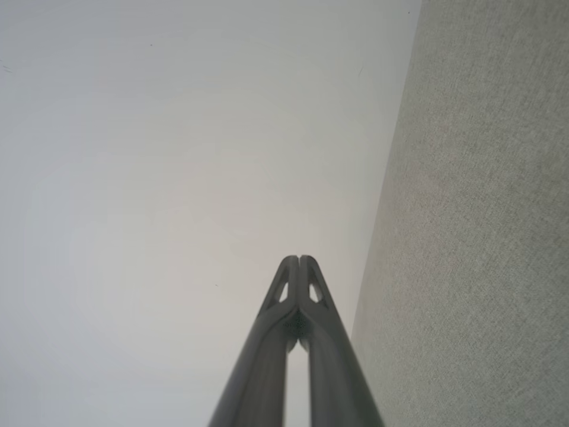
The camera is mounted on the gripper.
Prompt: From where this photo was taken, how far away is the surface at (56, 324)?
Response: Roughly 69.3 centimetres from the viewpoint.

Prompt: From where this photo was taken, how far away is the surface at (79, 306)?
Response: Roughly 67.5 centimetres from the viewpoint.

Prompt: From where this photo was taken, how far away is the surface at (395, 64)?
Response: Roughly 48.7 centimetres from the viewpoint.

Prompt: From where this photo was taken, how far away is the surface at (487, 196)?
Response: Roughly 17.8 centimetres from the viewpoint.

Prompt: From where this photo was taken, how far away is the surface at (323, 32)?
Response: Roughly 46.9 centimetres from the viewpoint.

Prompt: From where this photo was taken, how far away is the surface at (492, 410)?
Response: Roughly 17.2 centimetres from the viewpoint.

